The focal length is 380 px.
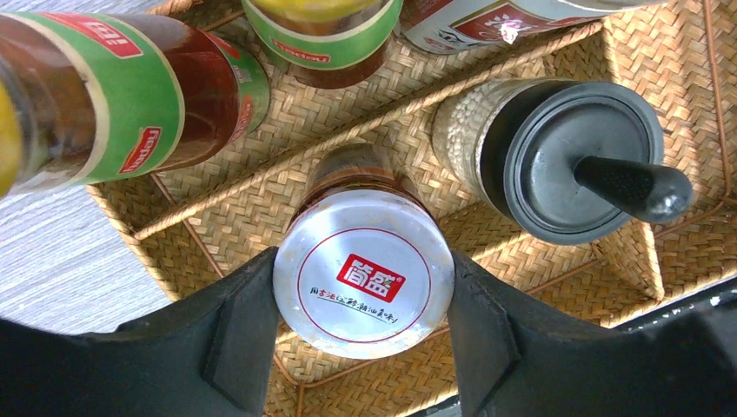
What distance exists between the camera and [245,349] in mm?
101

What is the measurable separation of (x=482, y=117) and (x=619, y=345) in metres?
0.127

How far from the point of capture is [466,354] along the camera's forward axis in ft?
0.362

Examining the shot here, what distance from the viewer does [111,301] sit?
10.17 inches

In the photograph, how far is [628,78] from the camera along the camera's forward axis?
0.774 feet

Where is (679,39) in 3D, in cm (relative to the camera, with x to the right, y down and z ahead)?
(19.3, -10.6, 23.0)

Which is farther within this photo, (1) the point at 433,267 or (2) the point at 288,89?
(2) the point at 288,89

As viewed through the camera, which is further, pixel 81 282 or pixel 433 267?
pixel 81 282

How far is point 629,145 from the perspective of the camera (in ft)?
0.437

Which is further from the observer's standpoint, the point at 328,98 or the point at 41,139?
the point at 328,98

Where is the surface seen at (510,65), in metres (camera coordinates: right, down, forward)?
(0.064, -0.066, 0.169)

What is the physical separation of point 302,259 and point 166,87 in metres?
0.061

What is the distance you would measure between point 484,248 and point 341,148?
0.093 metres

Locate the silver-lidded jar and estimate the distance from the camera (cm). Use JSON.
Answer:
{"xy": [363, 284], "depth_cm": 12.3}

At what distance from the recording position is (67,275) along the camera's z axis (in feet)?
0.818

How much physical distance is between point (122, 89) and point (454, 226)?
0.197m

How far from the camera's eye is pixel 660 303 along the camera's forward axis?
8.59 inches

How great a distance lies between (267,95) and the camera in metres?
0.198

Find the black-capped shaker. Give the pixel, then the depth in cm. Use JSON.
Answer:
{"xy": [568, 161], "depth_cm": 13.3}
